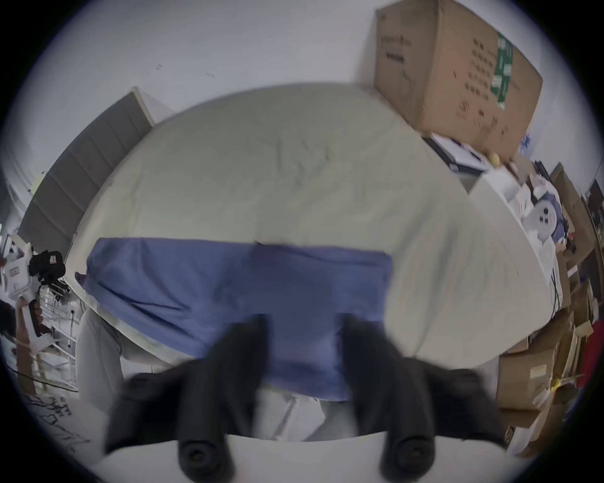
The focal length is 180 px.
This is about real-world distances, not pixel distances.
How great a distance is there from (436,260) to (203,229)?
37.7 cm

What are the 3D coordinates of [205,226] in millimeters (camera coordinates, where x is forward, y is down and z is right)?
(280, -26, -166)

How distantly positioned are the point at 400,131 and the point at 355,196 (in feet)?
1.08

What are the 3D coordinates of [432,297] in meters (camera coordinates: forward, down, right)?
(0.193, 0.075, 0.177)

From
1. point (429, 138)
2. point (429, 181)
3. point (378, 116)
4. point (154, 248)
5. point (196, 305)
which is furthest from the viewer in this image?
point (378, 116)

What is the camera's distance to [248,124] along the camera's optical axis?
46.8 centimetres

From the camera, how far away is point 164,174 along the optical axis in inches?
15.48

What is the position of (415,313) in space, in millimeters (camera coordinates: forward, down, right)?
(187, 91, 145)

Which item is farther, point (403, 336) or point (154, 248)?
point (154, 248)

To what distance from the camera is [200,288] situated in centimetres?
21.6

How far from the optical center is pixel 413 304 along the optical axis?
0.19 metres

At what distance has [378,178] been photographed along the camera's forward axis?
11.98 inches

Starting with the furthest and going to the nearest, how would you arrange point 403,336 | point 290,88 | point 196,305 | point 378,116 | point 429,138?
point 290,88 > point 378,116 > point 429,138 > point 196,305 > point 403,336

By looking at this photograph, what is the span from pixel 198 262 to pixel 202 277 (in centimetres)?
2.9

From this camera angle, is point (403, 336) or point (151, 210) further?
point (151, 210)

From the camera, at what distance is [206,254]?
0.25 metres

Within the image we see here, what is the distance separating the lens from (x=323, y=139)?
0.38m

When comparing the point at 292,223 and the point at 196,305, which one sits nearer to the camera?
the point at 196,305

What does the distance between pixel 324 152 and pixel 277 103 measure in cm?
41.6

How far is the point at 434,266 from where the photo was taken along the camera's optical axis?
21.4 centimetres

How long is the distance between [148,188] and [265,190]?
1.275 feet

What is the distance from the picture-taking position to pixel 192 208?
0.31 metres

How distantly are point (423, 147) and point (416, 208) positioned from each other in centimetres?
25.0
